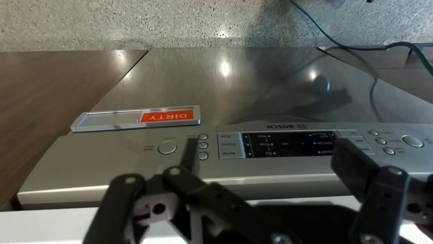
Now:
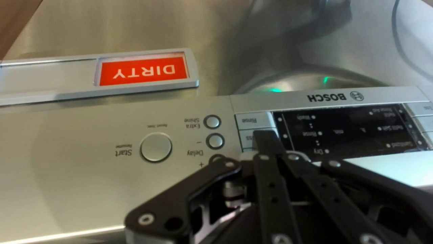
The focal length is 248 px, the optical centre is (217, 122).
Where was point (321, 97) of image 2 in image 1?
[276, 126]
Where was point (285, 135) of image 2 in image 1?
[247, 144]
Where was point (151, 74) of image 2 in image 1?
[171, 117]
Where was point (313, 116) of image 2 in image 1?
[269, 136]
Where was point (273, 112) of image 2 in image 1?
[242, 133]
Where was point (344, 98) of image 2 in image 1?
[292, 127]
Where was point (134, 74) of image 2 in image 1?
[161, 118]
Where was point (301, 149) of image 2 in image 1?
[257, 151]
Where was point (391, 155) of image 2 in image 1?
[319, 156]
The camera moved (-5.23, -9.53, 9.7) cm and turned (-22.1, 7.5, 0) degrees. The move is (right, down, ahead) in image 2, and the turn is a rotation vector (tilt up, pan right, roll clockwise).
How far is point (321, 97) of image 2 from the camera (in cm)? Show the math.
In image 1: (276, 126)
Lens distortion: small
Corrected for the turn = (276, 126) rotated by (22.1, -7.5, 0) degrees = (245, 27)
Shift in x = 245 - 321 = -76 px
Pixels from centre = 245 - 217 = 28 px
Depth = (focal length * move right - pixels from centre * move ahead) / shift = (248 * (-5.23) - 28 * 9.7) / (-76) = (-1297.04 - 271.6) / (-76) = -1568.64 / (-76) = 20.6 cm
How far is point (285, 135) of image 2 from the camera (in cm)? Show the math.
In image 1: (247, 144)
Lens distortion: small
Corrected for the turn = (247, 144) rotated by (22.1, -7.5, 0) degrees = (215, 46)
Shift in y = 46 - 135 = -89 px
Pixels from centre = 46 - 122 = -76 px
Depth = (focal length * move down - pixels from centre * move ahead) / shift = (248 * (-9.53) - (-76) * 9.7) / (-89) = (-2363.44 - (-737.2)) / (-89) = -1626.24 / (-89) = 18.3 cm
